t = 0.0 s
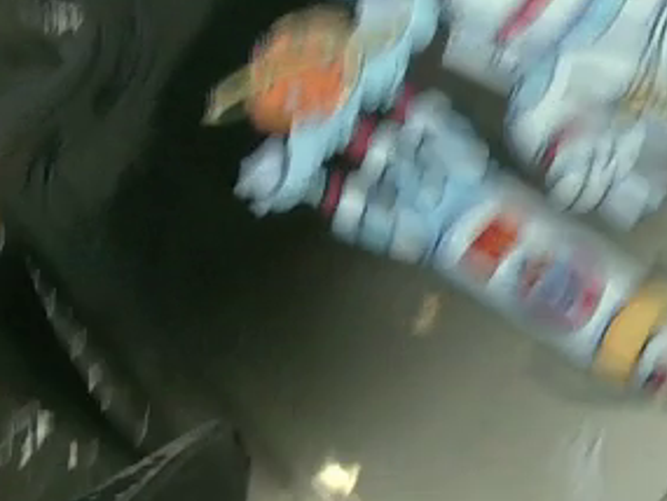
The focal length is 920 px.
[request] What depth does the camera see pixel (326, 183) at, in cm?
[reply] 28.3 cm.
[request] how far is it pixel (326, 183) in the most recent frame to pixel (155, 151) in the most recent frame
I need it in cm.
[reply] 6.5 cm.
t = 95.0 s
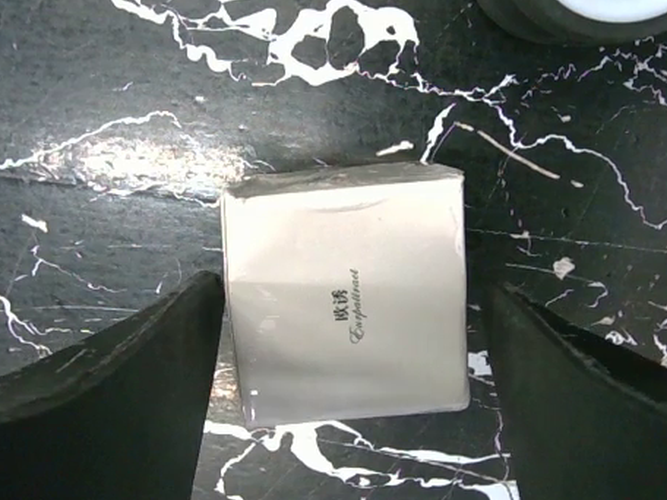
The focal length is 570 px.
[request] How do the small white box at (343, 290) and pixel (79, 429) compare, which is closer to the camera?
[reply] Pixel (79, 429).
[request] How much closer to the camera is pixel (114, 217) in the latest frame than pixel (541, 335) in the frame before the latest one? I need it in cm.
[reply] 5.4 cm.
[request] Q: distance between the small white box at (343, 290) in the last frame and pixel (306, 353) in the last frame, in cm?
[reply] 1.7 cm.
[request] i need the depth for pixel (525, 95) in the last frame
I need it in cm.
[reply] 16.7 cm.
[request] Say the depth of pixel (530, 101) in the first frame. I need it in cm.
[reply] 26.8 cm.
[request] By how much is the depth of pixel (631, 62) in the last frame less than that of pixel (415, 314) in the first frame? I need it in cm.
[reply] 8.9 cm.
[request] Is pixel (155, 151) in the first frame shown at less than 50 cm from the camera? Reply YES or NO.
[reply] YES.
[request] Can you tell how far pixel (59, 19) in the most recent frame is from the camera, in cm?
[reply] 16.8 cm.
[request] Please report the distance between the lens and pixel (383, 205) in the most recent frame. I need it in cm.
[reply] 12.8 cm.
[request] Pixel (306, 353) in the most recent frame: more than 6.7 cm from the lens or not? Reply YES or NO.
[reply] YES.
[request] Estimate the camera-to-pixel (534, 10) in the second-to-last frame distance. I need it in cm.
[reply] 28.1 cm.
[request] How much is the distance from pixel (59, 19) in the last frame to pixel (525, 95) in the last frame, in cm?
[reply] 14.0 cm.
